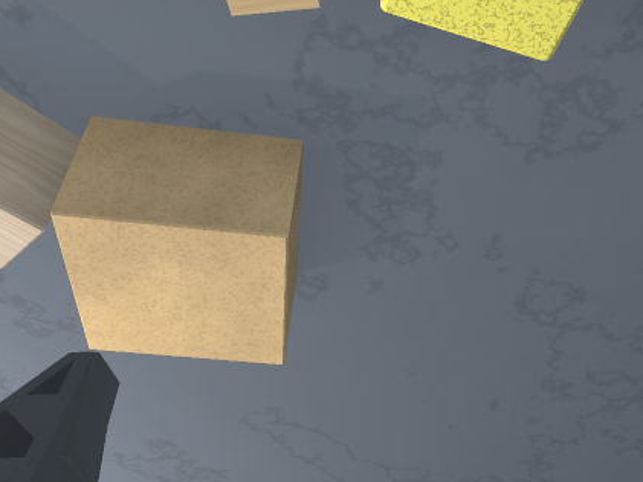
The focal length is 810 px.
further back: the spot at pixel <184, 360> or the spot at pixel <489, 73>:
spot at pixel <184, 360>
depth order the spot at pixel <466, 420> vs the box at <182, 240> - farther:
spot at pixel <466, 420>
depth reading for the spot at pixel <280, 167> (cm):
33.3
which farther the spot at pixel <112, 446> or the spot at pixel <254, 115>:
spot at pixel <112, 446>
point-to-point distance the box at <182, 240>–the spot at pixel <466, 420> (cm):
26.9
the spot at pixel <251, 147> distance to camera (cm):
33.9
